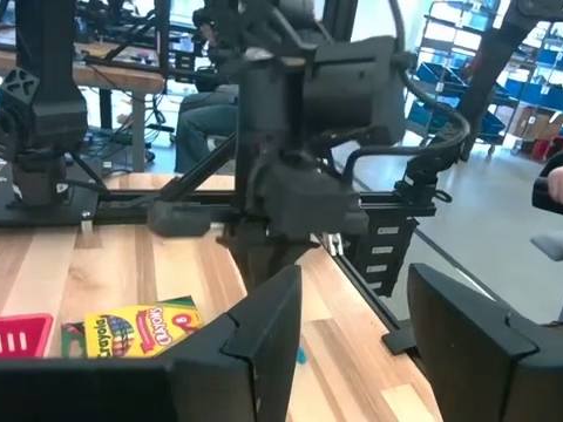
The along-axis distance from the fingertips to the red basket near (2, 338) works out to 4.9 inches.
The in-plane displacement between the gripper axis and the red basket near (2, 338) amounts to 9.5 inches to the left and 4.7 inches down.
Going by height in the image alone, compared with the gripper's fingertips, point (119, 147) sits higher.
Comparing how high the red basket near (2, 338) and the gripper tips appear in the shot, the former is lower.
